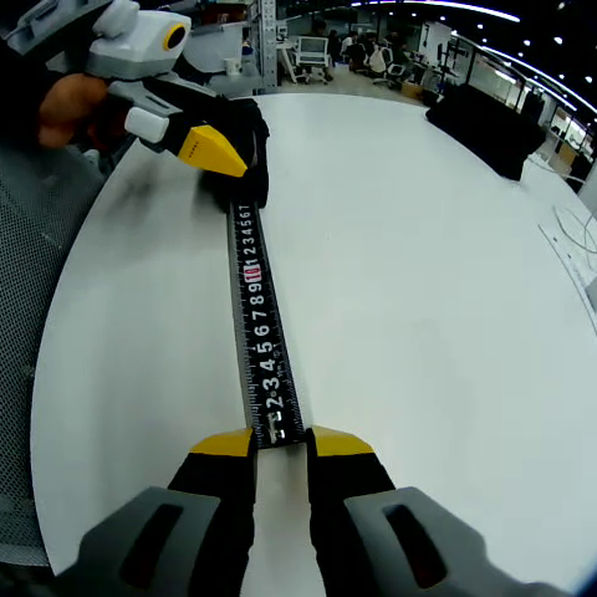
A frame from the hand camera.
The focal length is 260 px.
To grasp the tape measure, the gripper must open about 1.0 in.
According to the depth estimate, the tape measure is 5.1 in from the camera.
